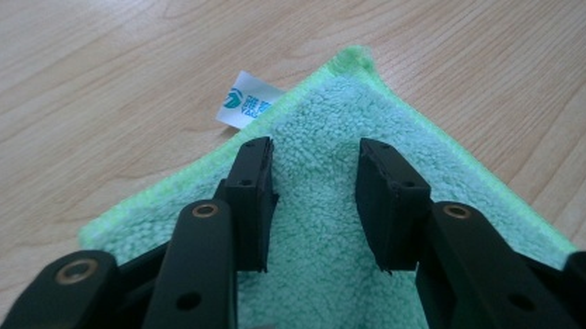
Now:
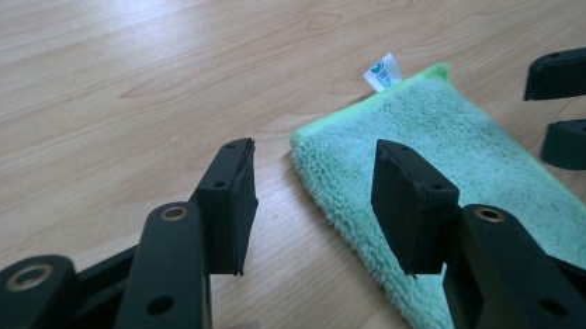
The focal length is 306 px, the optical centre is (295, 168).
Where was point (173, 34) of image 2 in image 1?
out of view
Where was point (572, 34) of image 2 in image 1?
out of view
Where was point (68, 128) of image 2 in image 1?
out of view
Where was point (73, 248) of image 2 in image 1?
out of view
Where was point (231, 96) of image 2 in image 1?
[23, 162]
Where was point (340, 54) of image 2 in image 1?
[212, 55]
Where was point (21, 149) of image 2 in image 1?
out of view
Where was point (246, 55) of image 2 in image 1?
[56, 83]
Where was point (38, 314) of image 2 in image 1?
on the gripper
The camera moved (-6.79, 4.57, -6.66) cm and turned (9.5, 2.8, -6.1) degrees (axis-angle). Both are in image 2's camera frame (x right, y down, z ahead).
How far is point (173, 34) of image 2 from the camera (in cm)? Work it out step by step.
In image 1: out of view, so can't triangulate
Depth ≈ 18.5 cm
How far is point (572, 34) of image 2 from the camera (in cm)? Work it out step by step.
In image 1: out of view, so can't triangulate
Depth ≈ 26.1 cm
